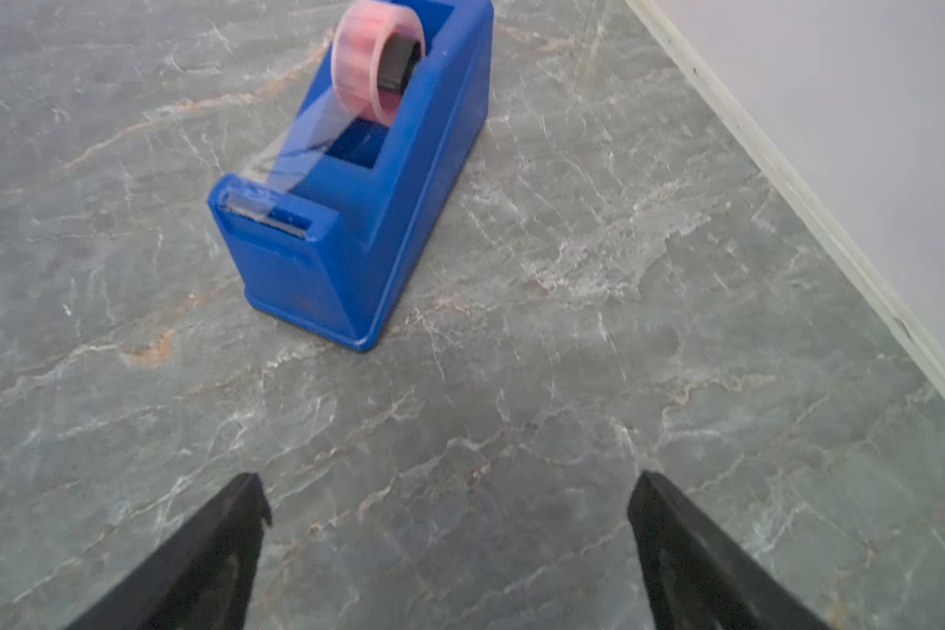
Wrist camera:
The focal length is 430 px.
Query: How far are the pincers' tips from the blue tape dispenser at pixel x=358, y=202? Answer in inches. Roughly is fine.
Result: 4 inches
